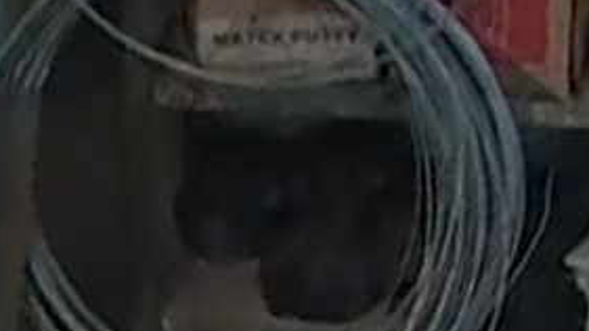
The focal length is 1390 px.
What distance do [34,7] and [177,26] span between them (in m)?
0.198

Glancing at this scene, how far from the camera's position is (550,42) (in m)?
1.753

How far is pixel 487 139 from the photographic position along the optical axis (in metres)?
1.769

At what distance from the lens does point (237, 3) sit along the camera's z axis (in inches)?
72.08

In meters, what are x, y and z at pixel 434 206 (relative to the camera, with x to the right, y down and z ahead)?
(0.179, 0.053, 1.803)

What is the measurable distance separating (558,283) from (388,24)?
0.501 meters

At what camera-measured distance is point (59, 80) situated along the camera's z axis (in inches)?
74.27

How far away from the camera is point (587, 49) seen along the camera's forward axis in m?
1.777

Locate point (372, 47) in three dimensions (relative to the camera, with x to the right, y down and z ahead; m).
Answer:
(0.098, -0.150, 1.786)

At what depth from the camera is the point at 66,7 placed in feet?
5.935

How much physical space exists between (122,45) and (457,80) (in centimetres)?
44.4

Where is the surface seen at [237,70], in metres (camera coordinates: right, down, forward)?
(-0.076, -0.128, 1.868)

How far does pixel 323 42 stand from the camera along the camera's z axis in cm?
181.2

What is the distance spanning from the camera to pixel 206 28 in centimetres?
188.0

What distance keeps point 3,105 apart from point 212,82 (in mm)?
280

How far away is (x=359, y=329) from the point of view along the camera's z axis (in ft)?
6.716

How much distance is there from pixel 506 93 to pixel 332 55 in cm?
22.6
